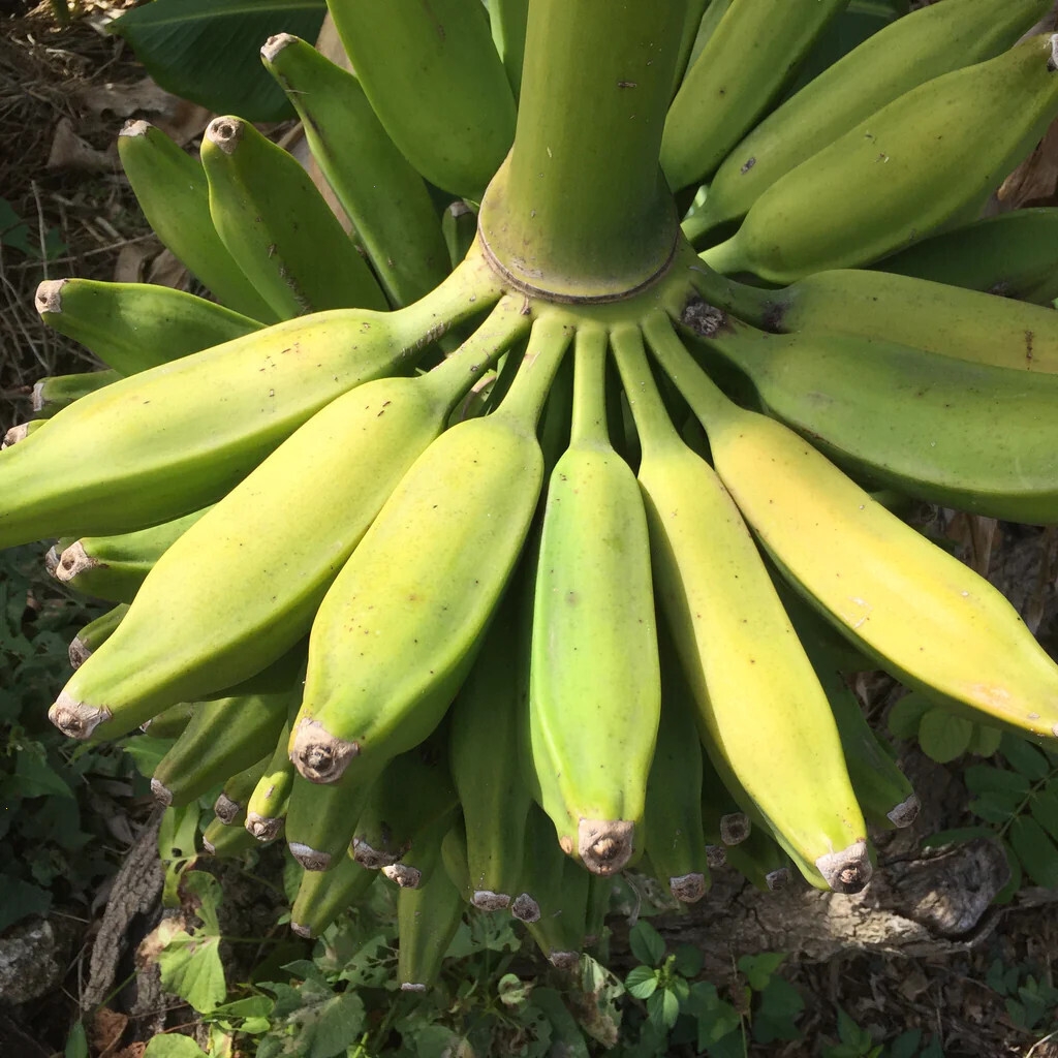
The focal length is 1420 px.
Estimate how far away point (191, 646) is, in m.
0.39
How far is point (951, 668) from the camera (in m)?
0.39
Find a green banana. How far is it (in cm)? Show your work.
Pixel: (735, 641)
Endpoints: (616, 332), (840, 890)
Size in pixels = sqrt((840 - 616)**2 + (890 - 332)**2) = 601 px
Physical size ~ 17.2 cm
Depth = focal length * physical size / size in pixels = 1420 * 17.2 / 601 = 40.6 cm
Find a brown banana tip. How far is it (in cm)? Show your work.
Pixel: (320, 752)
Endpoints: (294, 736), (345, 768)
Size in pixels = sqrt((345 - 294)**2 + (768 - 736)**2) = 60 px
Physical size ~ 1.6 cm
Depth = focal length * physical size / size in pixels = 1420 * 1.6 / 60 = 37.9 cm
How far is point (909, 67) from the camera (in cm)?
49.4
